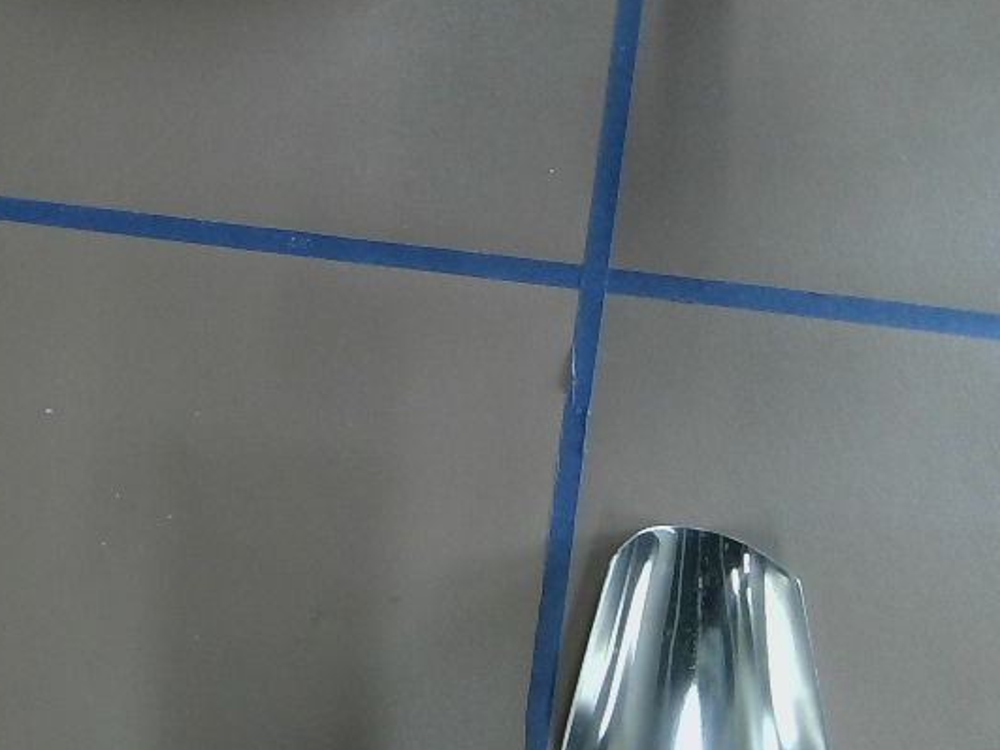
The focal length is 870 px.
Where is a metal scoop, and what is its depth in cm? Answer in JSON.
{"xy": [697, 703], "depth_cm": 32.9}
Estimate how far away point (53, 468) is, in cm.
35.7
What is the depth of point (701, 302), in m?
0.35
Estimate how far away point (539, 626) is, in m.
0.34
